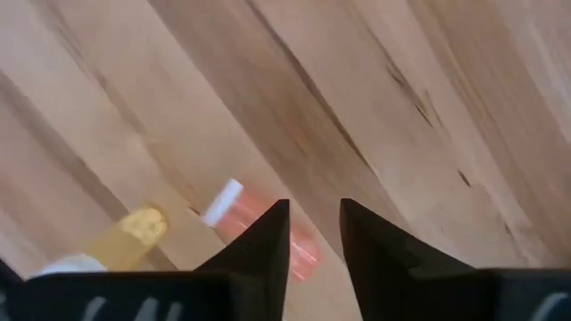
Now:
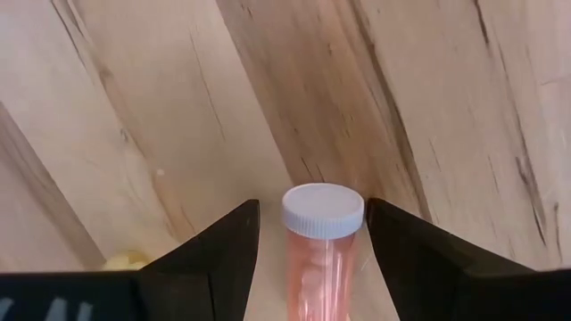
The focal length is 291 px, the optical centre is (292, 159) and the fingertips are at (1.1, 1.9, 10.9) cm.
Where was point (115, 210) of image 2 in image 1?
[129, 175]
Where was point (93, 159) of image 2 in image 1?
[107, 143]
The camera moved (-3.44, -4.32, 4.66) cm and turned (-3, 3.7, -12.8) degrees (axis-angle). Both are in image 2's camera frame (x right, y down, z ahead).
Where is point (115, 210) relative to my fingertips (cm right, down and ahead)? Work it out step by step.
Same point in image 1: (129, 175)
Lens distortion: small
Without the rotation = (129, 175) rotated by (3, -3.7, 12.8) degrees = (105, 120)
Shift in y = 120 − 210 = -90 px
Pixels from centre = 120 − 159 = -39 px
Depth = (focal length × move down − pixels from centre × move ahead) ÷ shift = (291 × (-4.32) − (-39) × 4.66) ÷ (-90) = (-1257.12 − (-181.74)) ÷ (-90) = -1075.38 ÷ (-90) = 11.9 cm
Right of the camera = (x − centre x) × depth ÷ focal length = (115 − 292) × 11.9 ÷ 291 = -7.2 cm
Down from the camera = (y − centre y) × depth ÷ focal length = (210 − 159) × 11.9 ÷ 291 = 2.1 cm
Offset = (right, down, depth) − fingertips = (-7.2, 2.1, 11.9) − (1.1, 1.9, 10.9) = (-8.3, 0.2, 1.0) cm
Between the fingers? no
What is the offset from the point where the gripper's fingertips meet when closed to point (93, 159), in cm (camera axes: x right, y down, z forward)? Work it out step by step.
Same point in image 1: (107, 143)
Lens distortion: small
Without the rotation = (107, 143) rotated by (3, -3.7, 12.8) degrees = (88, 82)
Shift in y = 82 − 159 = -77 px
Pixels from centre = 82 − 159 = -77 px
Depth = (focal length × move down − pixels from centre × move ahead) ÷ shift = (291 × (-4.32) − (-77) × 4.66) ÷ (-77) = (-1257.12 − (-358.82)) ÷ (-77) = -898.3 ÷ (-77) = 11.7 cm
Right of the camera = (x − centre x) × depth ÷ focal length = (93 − 292) × 11.7 ÷ 291 = -8.0 cm
Down from the camera = (y − centre y) × depth ÷ focal length = (159 − 159) × 11.7 ÷ 291 = 0.0 cm
Offset = (right, down, depth) − fingertips = (-8.0, 0.0, 11.7) − (1.1, 1.9, 10.9) = (-9.1, -1.9, 0.8) cm
Between the fingers? no
